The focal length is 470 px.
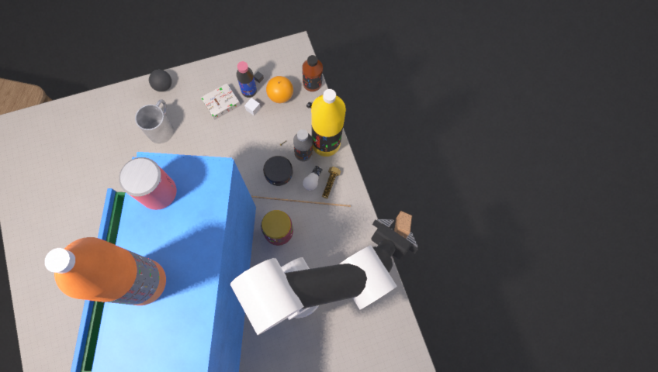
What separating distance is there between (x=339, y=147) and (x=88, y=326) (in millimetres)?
818

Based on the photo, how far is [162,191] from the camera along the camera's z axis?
86.4 cm

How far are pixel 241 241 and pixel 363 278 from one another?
315 millimetres

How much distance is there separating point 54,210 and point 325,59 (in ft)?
4.990

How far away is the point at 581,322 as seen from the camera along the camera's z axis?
208.8cm

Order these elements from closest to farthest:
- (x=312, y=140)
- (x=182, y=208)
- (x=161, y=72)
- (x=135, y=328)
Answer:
(x=135, y=328) → (x=182, y=208) → (x=312, y=140) → (x=161, y=72)

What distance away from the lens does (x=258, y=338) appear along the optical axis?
125.1cm

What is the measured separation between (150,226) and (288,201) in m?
0.500

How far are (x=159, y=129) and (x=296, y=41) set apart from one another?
0.522m

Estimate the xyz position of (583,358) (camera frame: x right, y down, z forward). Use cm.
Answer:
(111.6, 75.6, 204.4)

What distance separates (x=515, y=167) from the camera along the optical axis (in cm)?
229.0

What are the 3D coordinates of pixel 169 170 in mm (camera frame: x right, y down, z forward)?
(-326, -33, 954)

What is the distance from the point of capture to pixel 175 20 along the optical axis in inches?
96.91

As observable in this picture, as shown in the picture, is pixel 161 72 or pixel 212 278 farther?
pixel 161 72

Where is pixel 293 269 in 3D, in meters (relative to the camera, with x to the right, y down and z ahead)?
(-0.082, 0.194, 1.086)

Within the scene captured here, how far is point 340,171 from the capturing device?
1.375 m

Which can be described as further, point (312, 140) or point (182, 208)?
point (312, 140)

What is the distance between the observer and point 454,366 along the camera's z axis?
79.34 inches

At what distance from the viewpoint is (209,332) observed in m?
0.867

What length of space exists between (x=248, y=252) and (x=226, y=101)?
0.471 meters

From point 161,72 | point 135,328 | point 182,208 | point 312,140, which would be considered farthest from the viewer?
point 161,72

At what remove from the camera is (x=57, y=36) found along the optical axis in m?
2.411
